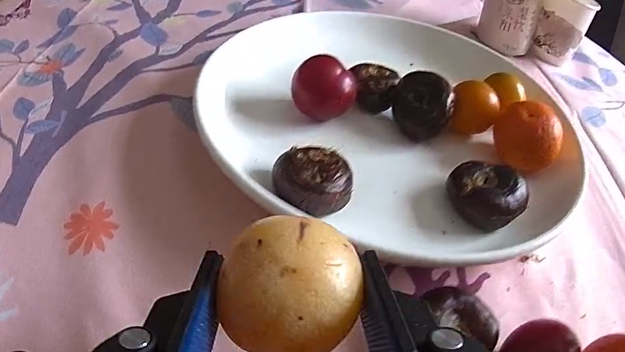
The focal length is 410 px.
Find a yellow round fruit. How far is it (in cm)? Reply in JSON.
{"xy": [292, 275], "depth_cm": 9.7}
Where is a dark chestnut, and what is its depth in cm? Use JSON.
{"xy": [311, 176], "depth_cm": 18.8}
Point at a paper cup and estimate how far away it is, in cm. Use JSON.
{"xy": [566, 10], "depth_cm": 33.2}
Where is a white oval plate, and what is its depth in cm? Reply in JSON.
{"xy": [398, 212], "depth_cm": 20.6}
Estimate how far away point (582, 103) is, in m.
0.32
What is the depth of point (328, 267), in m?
0.10
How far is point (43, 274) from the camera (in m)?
0.17
